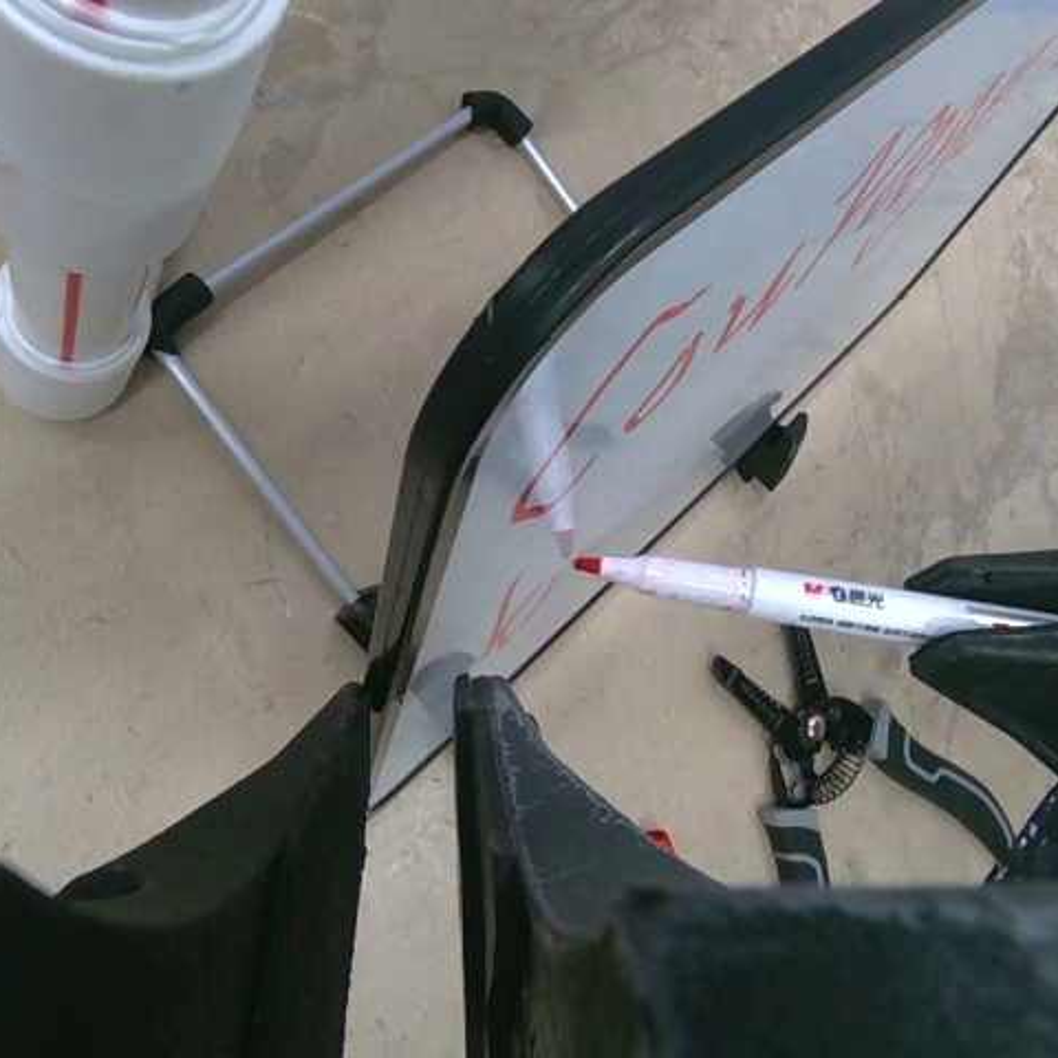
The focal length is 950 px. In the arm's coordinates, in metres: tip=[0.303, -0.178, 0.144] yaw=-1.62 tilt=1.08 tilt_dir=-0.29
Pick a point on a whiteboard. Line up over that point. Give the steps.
Whiteboard: at (589, 373)
Spot straight below the gripper: (254, 701)
Gap right in the picture ≈ -0.004 m
Gap up in the picture ≈ 0.033 m
Picture right, in the arm's axes = (cos(yaw), sin(yaw)) = (cos(-1.62), sin(-1.62)) = (-0.049, -0.999)
Picture up, in the arm's axes = (-sin(yaw), cos(yaw)) = (0.999, -0.049)
Move = gap right × picture right + gap up × picture up = -0.004 × (-0.049, -0.999) + 0.033 × (0.999, -0.049) = (0.033, 0.002) m
Target = tip + move = (0.303, -0.178) + (0.033, 0.002) = (0.336, -0.176) m
Length of the move = √(0.033² + 0.002²) = 0.033 m
Already lined up (within 0.02 m)? 0.033 ≥ 0.02, so no
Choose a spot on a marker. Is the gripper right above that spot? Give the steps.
Marker: at (803, 600)
Spot straight below the gripper: (254, 701)
Gap right in the picture ≈ 0.073 m
Gap up in the picture ≈ 0.018 m
Picture right, in the arm's axes = (cos(yaw), sin(yaw)) = (cos(-1.62), sin(-1.62)) = (-0.049, -0.999)
Picture up, in the arm's axes = (-sin(yaw), cos(yaw)) = (0.999, -0.049)
Move = gap right × picture right + gap up × picture up = 0.073 × (-0.049, -0.999) + 0.018 × (0.999, -0.049) = (0.014, -0.074) m
Target = tip + move = (0.303, -0.178) + (0.014, -0.074) = (0.317, -0.252) m
Length of the move = √(0.014² + (-0.074)²) = 0.075 m
Lined up (within 0.02 m)? 0.075 ≥ 0.02, so no
